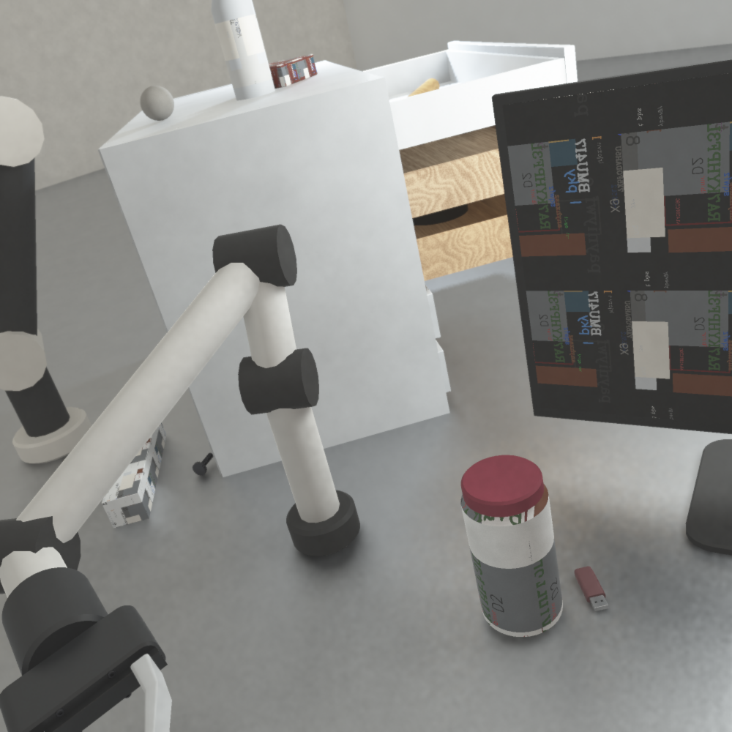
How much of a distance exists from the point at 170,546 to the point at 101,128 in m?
3.671

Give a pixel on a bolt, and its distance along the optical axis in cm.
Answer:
(201, 465), 94.3 cm

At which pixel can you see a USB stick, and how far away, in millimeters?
(591, 588), 632 millimeters

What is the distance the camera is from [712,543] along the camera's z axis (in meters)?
0.646

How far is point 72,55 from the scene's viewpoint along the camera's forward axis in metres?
3.777

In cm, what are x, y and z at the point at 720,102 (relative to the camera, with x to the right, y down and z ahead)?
(26.7, -19.8, 54.3)

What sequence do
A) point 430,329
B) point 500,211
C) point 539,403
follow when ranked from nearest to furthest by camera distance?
point 539,403 → point 430,329 → point 500,211

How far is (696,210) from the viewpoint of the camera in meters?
0.589

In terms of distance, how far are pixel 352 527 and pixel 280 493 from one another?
146 mm

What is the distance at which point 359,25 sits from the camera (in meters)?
4.734

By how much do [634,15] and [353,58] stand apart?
81.79 inches

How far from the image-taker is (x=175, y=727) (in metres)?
0.608

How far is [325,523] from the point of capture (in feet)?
2.465

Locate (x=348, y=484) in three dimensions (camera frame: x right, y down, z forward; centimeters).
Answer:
(-2.1, 14.1, 86.4)

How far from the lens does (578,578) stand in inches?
25.45

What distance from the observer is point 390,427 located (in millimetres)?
950

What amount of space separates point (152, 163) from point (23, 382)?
0.443 m

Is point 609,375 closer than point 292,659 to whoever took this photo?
No

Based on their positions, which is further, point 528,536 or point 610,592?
point 610,592
